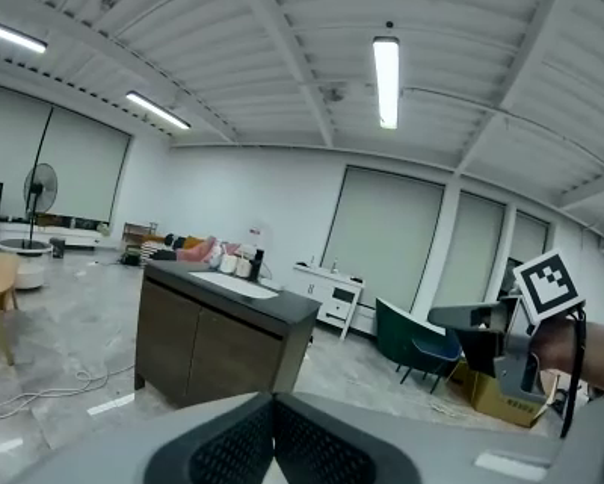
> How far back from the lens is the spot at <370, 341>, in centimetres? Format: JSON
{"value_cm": 319.2}
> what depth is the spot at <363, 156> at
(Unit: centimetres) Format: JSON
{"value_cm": 377.1}
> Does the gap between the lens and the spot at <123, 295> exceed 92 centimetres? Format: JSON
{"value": true}
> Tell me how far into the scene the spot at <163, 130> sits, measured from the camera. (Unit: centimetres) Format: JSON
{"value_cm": 448.0}
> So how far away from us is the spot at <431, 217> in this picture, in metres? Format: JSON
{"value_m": 3.451}
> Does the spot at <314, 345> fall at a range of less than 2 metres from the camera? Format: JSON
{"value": false}
